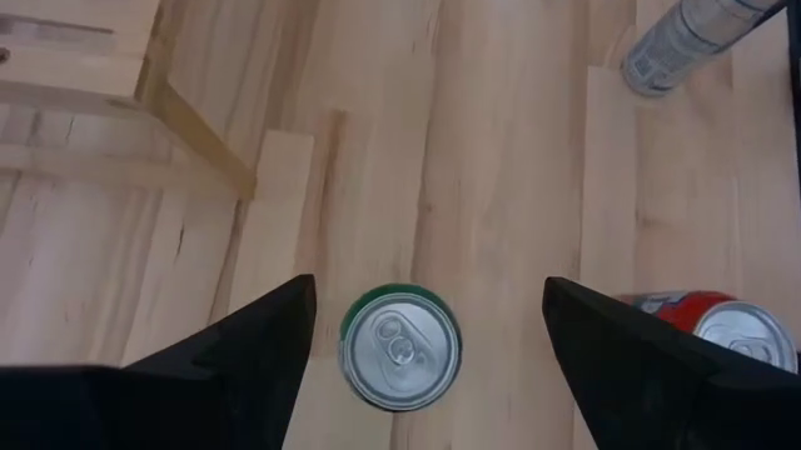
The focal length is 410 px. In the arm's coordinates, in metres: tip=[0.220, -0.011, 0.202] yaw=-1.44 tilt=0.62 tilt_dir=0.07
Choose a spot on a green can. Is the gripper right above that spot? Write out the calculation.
Green can: at (401, 348)
Spot straight below the gripper: (416, 319)
Offset right in the picture ≈ -0.008 m
Offset up in the picture ≈ -0.013 m
Picture right, in the arm's axes = (cos(yaw), sin(yaw)) = (cos(-1.44), sin(-1.44)) = (0.130, -0.991)
Picture up, in the arm's axes = (-sin(yaw), cos(yaw)) = (0.991, 0.130)
Move = offset right · picture right + offset up · picture up = -0.008 · (0.130, -0.991) + (-0.013) · (0.991, 0.130) = (-0.014, 0.006) m
New position = tip + move = (0.220, -0.011) + (-0.014, 0.006) = (0.206, -0.005) m
Length of the move = √((-0.014)² + 0.006²) = 0.015 m
Lined up (within 0.02 m)? 0.015 < 0.02, so yes
